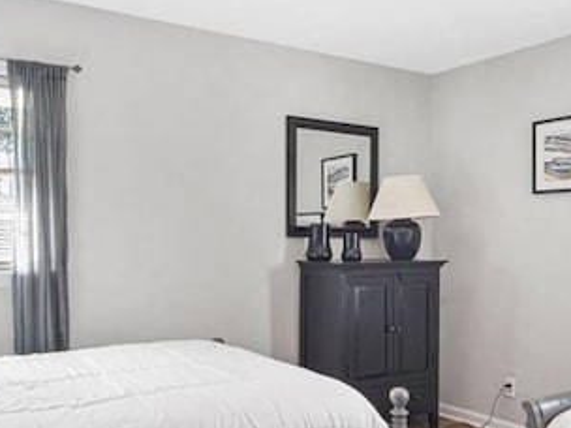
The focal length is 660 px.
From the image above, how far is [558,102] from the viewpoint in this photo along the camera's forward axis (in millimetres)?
4140

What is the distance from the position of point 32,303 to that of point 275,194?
1.65 meters

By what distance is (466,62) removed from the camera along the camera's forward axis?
472 centimetres

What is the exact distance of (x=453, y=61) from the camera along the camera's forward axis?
470 centimetres

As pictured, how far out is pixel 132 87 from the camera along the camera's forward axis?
3.72 m

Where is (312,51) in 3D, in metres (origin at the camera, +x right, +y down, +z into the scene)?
(0.18, -1.07, 4.44)

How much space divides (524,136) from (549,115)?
0.68 feet

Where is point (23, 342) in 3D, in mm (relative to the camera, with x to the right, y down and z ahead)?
(-1314, 647, 3242)

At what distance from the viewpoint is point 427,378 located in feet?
14.0

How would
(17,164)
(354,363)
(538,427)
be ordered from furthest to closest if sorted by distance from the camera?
(354,363)
(17,164)
(538,427)

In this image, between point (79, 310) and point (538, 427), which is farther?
point (79, 310)

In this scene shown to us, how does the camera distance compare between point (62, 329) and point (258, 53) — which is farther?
point (258, 53)

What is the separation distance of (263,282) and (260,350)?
1.40 ft

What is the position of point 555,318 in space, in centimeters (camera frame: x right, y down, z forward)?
(167, 65, 407)

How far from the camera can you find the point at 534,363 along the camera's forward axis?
13.7 feet

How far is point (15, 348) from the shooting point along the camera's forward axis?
325cm

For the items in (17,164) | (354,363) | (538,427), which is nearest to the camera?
(538,427)

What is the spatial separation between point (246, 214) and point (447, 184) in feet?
5.35

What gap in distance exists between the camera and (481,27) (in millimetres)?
3970

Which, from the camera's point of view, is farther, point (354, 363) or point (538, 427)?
point (354, 363)

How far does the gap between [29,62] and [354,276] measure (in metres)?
2.15

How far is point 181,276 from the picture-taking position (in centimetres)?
382

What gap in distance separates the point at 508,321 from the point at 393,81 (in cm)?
188
